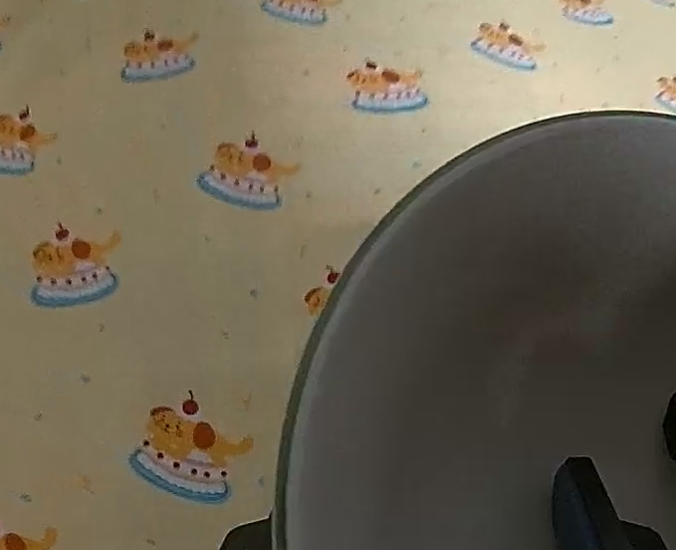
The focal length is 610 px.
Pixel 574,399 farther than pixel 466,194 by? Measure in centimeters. 2.9 centimeters
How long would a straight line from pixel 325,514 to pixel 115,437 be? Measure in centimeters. 15.9 centimeters
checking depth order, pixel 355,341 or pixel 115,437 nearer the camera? Pixel 355,341
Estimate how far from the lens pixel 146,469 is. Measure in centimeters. 20.1 centimeters
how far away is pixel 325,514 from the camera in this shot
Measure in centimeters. 7.0 centimeters
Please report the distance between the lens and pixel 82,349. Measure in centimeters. 21.8 centimeters
